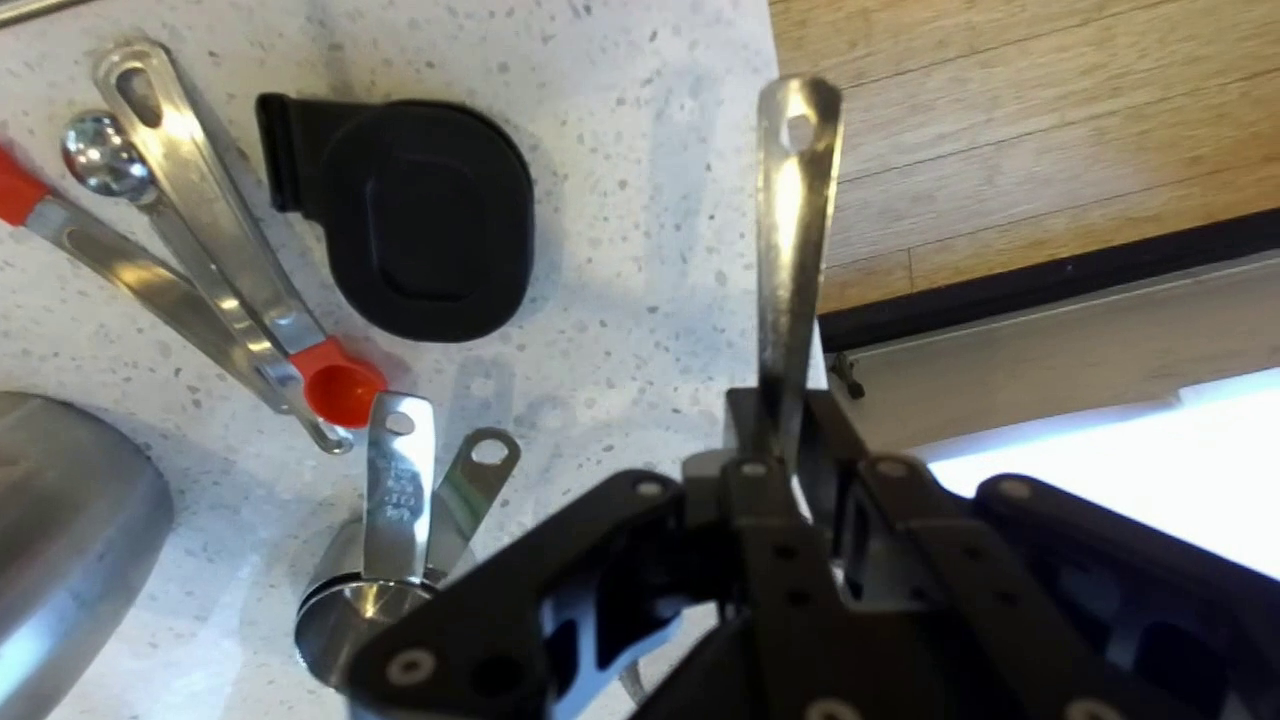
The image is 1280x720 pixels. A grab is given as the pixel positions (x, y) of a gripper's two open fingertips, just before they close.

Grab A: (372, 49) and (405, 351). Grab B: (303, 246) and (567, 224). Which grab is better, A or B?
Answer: B

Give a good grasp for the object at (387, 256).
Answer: [[238, 98], [539, 304]]

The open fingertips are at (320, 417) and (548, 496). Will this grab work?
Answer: Yes

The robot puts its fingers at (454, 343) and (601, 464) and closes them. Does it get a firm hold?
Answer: No

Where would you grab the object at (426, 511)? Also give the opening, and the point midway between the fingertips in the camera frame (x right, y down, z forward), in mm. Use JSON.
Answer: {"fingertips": [[341, 481], [500, 532]], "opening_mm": 54, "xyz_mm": [-73, 48, 242]}

